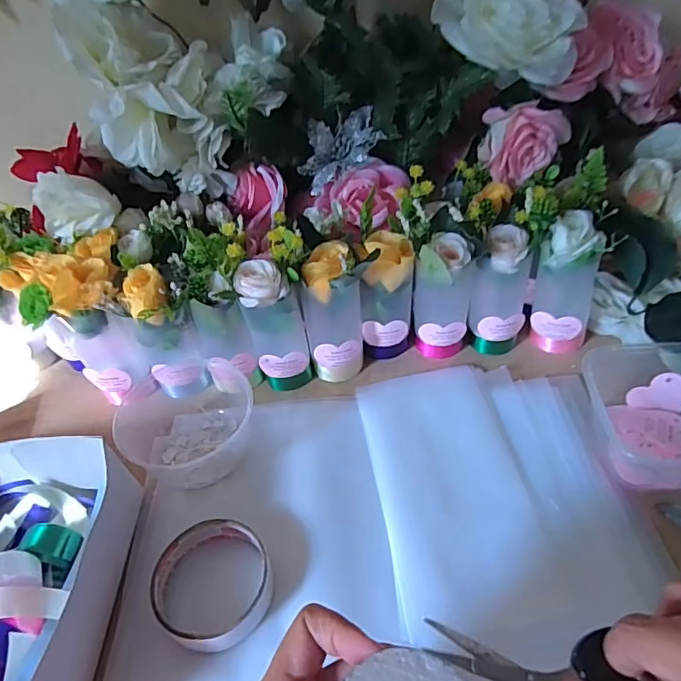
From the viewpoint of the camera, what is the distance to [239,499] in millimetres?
420

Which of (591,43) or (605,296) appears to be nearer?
(591,43)

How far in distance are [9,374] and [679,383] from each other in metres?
0.66

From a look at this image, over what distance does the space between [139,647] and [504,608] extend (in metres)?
0.24

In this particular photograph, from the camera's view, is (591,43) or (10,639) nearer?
(10,639)

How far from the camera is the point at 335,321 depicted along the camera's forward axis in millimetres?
505

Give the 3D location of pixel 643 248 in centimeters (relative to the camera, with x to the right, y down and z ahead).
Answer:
(27.5, -8.3, 47.0)

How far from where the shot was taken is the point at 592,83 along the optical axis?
1.525ft

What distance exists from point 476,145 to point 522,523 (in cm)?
33.3

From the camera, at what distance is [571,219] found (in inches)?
17.45

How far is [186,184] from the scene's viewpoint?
0.51m

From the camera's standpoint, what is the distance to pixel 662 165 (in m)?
0.49

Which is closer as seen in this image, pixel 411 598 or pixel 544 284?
pixel 411 598

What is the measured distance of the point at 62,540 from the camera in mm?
379

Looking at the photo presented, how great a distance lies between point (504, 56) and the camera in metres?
0.39

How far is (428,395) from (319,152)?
0.837ft

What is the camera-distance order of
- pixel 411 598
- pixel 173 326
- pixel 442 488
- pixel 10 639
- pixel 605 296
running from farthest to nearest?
pixel 605 296
pixel 173 326
pixel 442 488
pixel 411 598
pixel 10 639

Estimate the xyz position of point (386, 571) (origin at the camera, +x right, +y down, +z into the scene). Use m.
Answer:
(0.033, 0.166, 0.372)

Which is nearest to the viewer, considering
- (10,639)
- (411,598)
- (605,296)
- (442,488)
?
(10,639)

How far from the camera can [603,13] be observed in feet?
1.46

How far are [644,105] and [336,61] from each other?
0.30 m

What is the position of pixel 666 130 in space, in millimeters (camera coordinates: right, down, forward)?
(329, -212, 523)

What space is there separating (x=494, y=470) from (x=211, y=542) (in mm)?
232
